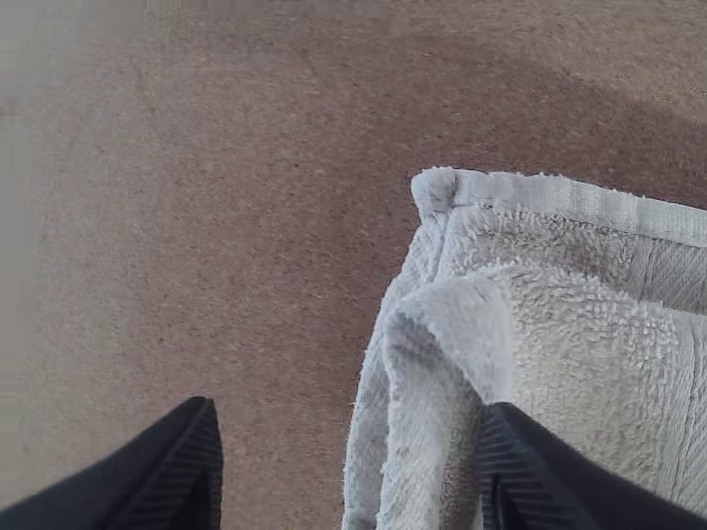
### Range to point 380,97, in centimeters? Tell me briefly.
The distance between the lens and point 380,97 is 19.8 cm.

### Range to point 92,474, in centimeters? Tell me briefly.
The distance between the lens and point 92,474 is 6.1 cm.

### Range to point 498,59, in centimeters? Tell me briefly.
The distance between the lens and point 498,59 is 18.2 cm.

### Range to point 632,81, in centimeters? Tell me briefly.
The distance between the lens and point 632,81 is 16.4 cm.

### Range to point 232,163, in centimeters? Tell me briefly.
The distance between the lens and point 232,163 is 21.9 cm.

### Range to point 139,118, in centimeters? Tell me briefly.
The distance between the lens and point 139,118 is 24.4 cm.

